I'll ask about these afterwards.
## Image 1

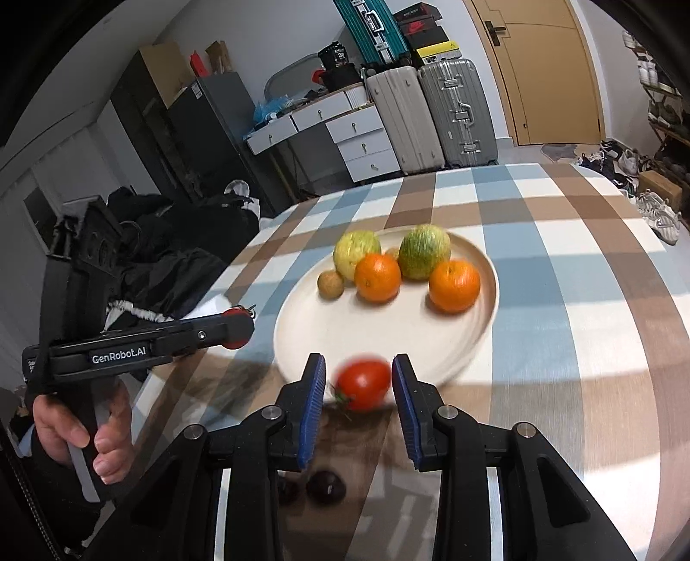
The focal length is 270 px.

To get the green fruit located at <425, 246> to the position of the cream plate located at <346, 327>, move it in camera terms 67 mm to the left, 70 mm down and 23 mm forward.
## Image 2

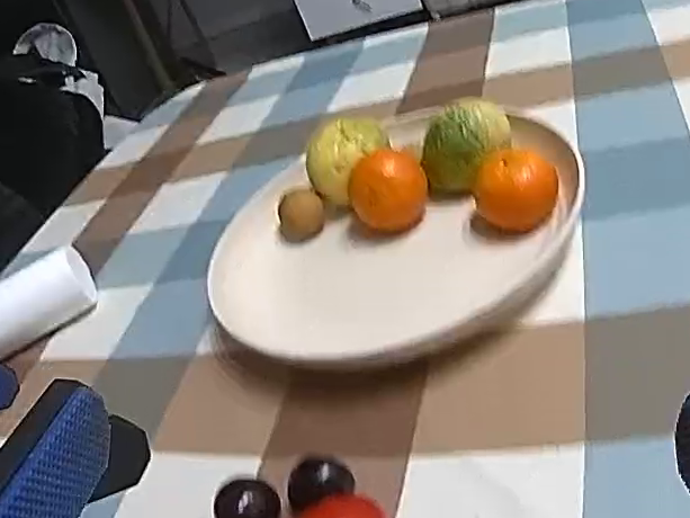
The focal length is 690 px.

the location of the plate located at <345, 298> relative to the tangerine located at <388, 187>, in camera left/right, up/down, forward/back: 21 mm to the left, 54 mm down and 11 mm back
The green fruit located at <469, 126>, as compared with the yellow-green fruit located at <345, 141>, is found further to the right in the image.
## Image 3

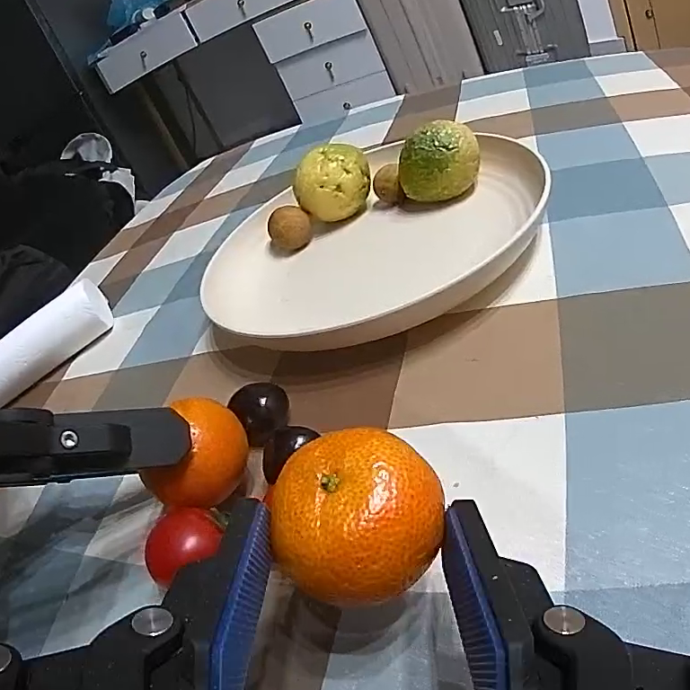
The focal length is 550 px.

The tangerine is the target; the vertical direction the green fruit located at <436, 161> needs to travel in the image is down.
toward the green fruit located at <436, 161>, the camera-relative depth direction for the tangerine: farther
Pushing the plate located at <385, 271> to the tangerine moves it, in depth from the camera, closer
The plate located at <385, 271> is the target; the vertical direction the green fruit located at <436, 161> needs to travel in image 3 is down.
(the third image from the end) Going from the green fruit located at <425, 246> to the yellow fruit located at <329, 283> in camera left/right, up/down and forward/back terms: 84 mm to the left, 28 mm down and 46 mm forward.
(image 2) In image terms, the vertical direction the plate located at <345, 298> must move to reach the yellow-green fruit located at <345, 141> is up.
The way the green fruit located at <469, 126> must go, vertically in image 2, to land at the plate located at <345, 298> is down.
